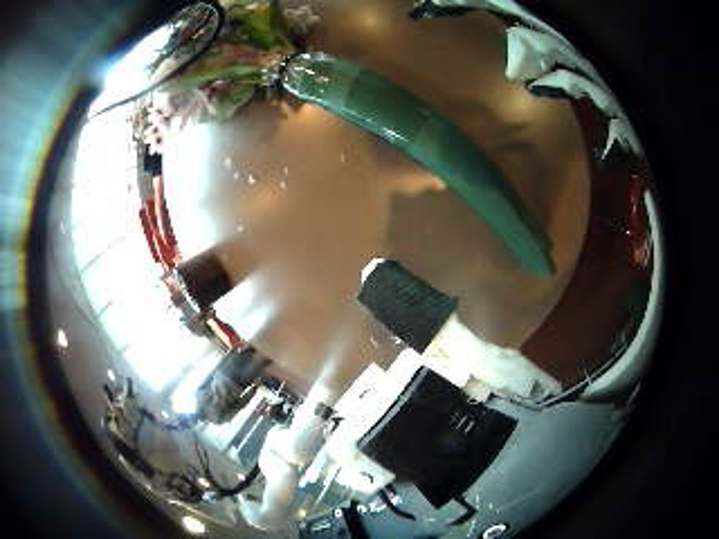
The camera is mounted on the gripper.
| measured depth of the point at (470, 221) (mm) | 116 |
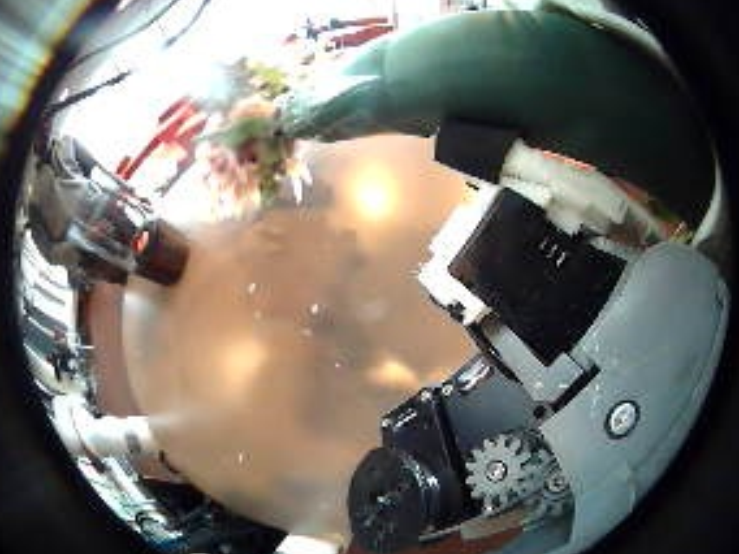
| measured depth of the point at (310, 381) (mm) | 223 |
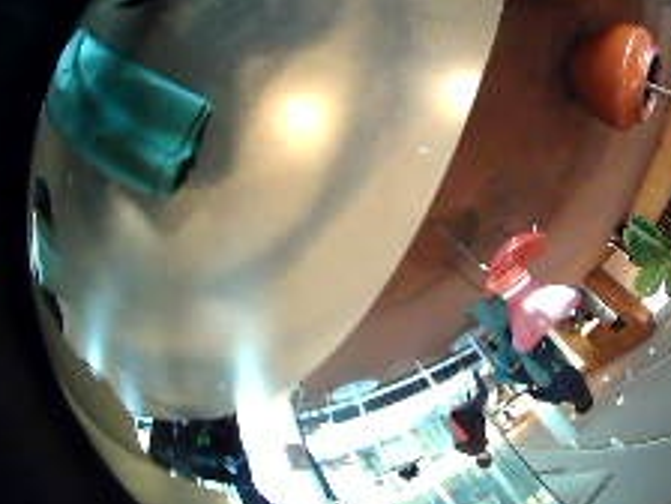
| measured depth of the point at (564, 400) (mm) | 1098 |
